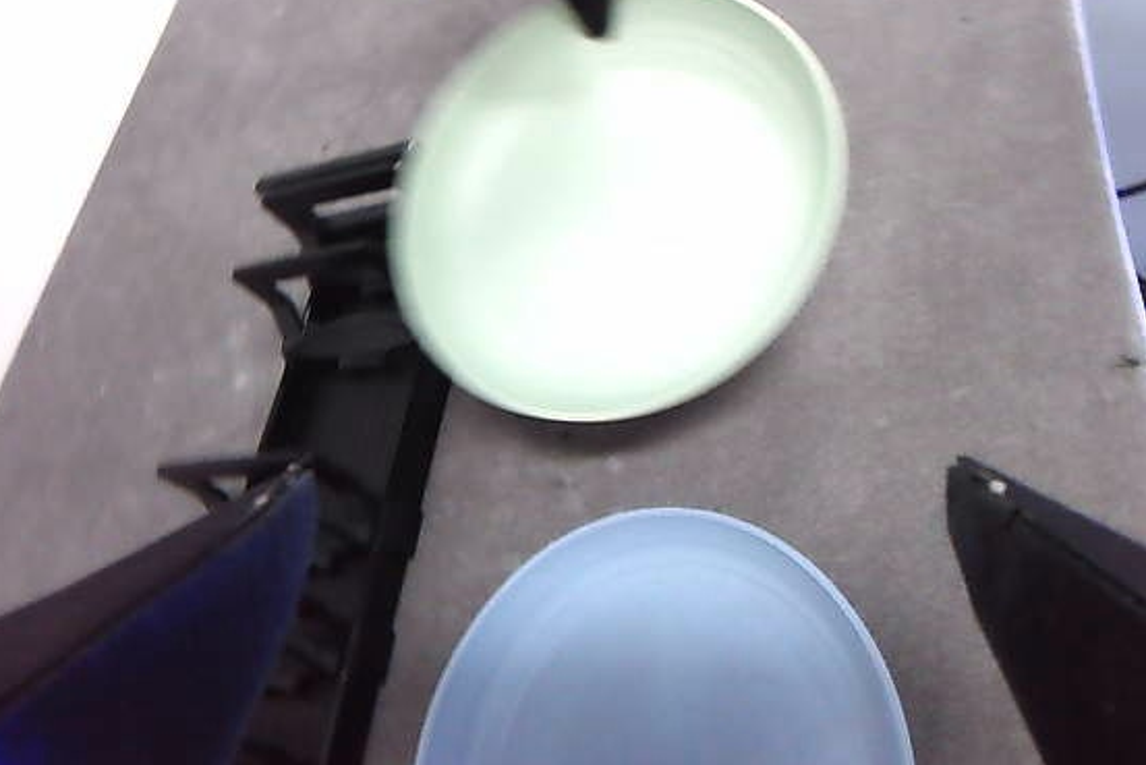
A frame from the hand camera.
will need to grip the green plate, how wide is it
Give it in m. 0.213 meters
